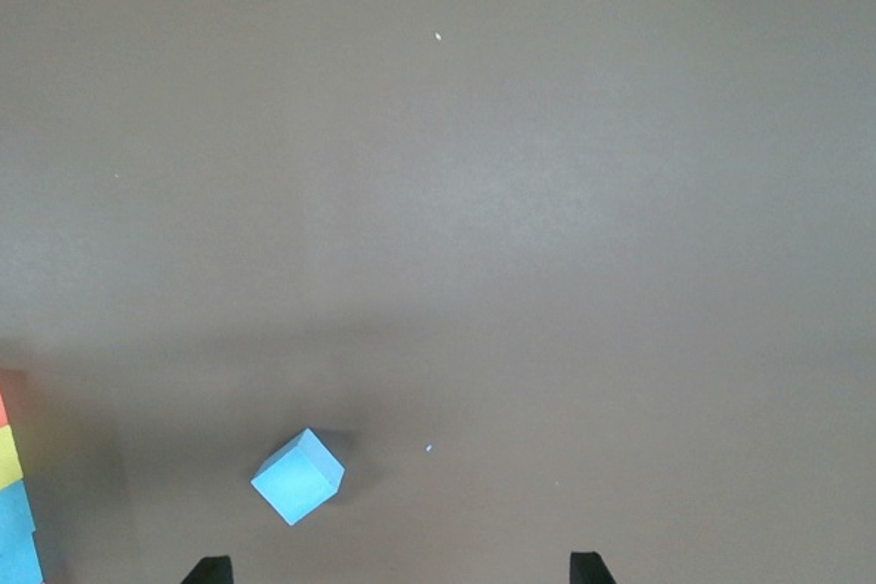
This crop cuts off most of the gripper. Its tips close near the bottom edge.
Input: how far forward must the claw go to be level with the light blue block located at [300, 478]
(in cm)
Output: 38.0 cm
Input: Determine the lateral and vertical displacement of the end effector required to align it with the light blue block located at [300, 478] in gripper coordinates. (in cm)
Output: left by 12.1 cm / down by 10.3 cm
